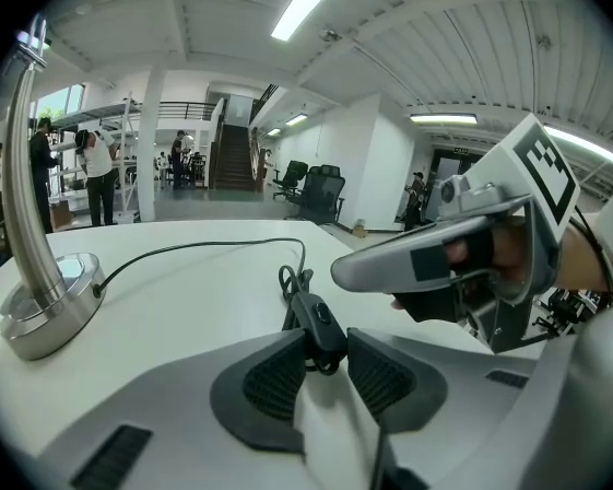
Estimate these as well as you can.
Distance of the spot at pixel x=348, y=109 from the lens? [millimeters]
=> Looks like 2978 mm.
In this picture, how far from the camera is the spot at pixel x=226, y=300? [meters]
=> It's roughly 0.170 m from the lens.
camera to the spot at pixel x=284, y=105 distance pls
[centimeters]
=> It's roughly 352.9 cm from the lens.
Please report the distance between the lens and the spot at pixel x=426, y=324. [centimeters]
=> 16.6 cm or so.
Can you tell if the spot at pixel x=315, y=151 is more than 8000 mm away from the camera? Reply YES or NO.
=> NO
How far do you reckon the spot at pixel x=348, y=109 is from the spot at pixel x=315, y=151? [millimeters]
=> Best guess: 1376 mm.
